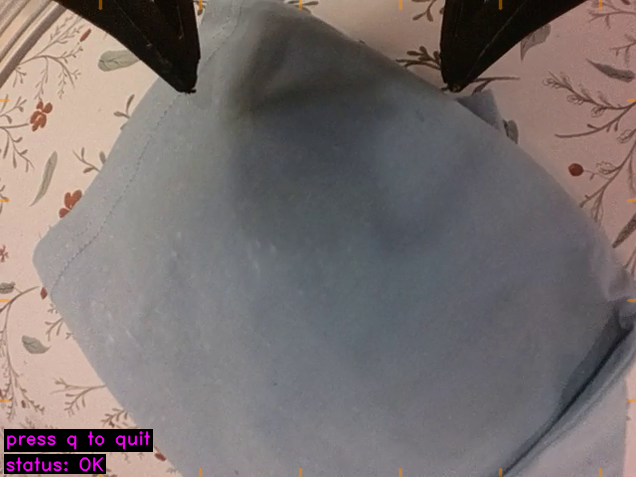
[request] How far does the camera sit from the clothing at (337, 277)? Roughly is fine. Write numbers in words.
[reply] twelve centimetres
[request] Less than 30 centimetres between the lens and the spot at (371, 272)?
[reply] yes
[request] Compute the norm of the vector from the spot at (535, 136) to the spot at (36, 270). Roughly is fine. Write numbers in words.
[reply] twenty-four centimetres
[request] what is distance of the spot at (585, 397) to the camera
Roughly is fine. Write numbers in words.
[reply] eleven centimetres
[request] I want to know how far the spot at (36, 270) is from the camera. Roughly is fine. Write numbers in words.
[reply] thirteen centimetres
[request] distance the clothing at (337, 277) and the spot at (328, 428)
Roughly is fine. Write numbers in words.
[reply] six centimetres
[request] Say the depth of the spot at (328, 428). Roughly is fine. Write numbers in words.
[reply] twelve centimetres
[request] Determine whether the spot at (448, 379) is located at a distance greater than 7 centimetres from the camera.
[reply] yes
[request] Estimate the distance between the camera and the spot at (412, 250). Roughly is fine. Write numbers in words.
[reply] twelve centimetres
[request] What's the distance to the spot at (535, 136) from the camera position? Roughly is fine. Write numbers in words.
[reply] eleven centimetres
